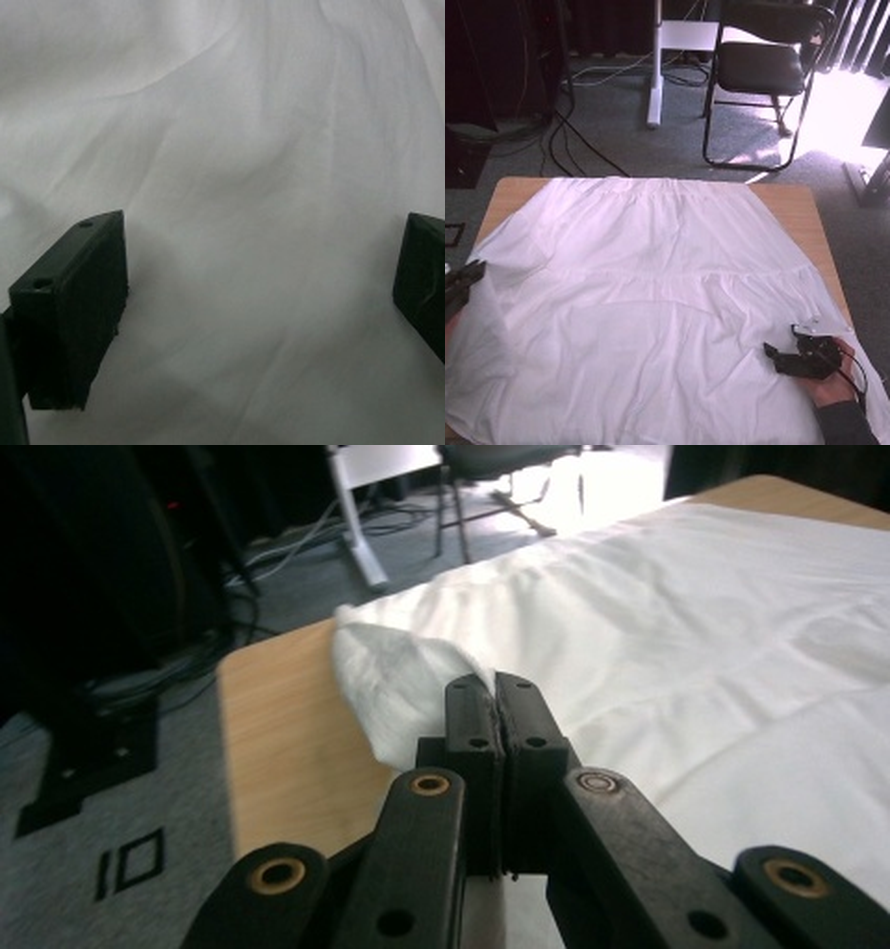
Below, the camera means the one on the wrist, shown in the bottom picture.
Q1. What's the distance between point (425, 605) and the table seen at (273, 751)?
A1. roughly 22.6 cm

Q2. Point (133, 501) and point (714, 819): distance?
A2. 138.1 cm

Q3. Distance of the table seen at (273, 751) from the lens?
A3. I'd estimate 41.1 cm.

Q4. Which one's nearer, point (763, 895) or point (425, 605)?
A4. Pretty sure it's point (763, 895).

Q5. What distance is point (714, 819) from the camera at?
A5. Roughly 31.0 cm from the viewpoint.

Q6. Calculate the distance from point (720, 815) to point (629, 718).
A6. Best guess: 9.7 cm.

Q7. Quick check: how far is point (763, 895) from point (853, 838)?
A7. Roughly 33.6 cm in a straight line.

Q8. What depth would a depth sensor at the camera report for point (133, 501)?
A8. It's about 112.1 cm away.

